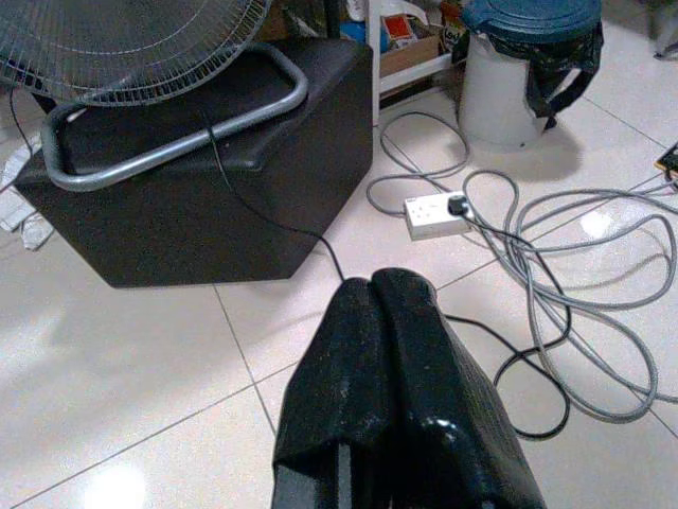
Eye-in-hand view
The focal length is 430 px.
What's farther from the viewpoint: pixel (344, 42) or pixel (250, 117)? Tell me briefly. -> Pixel (344, 42) is more distant.
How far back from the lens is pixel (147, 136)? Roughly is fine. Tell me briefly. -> The depth is 67 cm.
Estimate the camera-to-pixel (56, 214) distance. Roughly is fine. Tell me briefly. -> Roughly 69 cm.
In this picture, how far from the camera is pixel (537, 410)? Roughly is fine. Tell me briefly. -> That's 71 cm.
